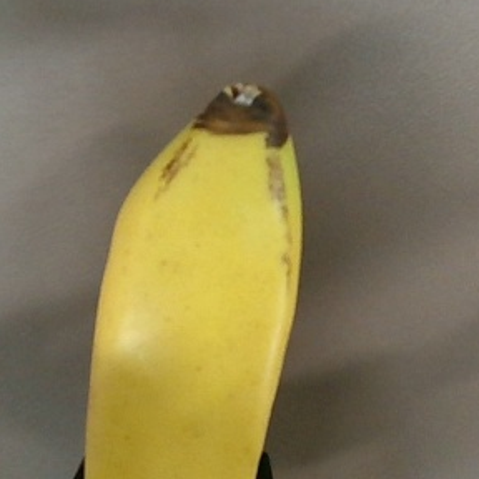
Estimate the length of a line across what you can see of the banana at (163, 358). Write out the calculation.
Physical span ~ 3.2 cm
Endpoints: (93, 344), (277, 381)
Apparent span = sqrt((277 - 93)**2 + (381 - 344)**2) = 188 px
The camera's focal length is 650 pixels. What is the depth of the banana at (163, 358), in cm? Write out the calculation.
Depth = focal length * physical span / apparent span = 650 * 3.2 / 188 = 11.1 cm
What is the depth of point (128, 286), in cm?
10.3
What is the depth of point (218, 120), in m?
0.102
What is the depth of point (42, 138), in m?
0.132
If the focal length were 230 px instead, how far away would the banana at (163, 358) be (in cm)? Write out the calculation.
Depth = focal length * physical span / apparent span = 230 * 3.2 / 188 = 3.9 cm
